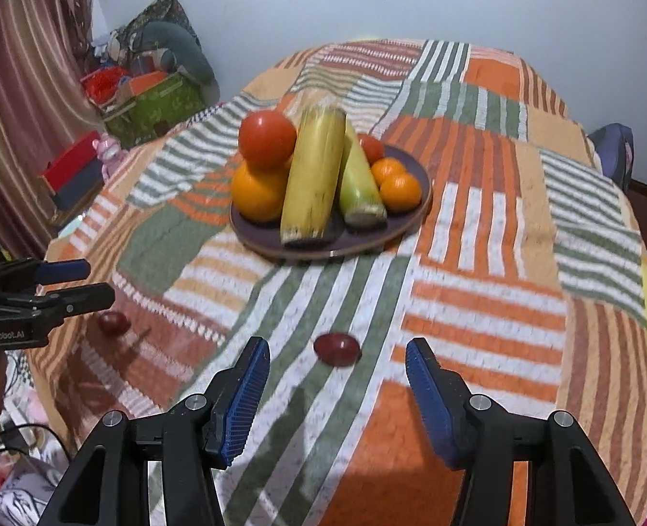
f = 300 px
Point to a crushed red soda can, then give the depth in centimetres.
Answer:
not found
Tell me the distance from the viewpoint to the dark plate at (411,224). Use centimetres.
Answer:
about 22.6cm
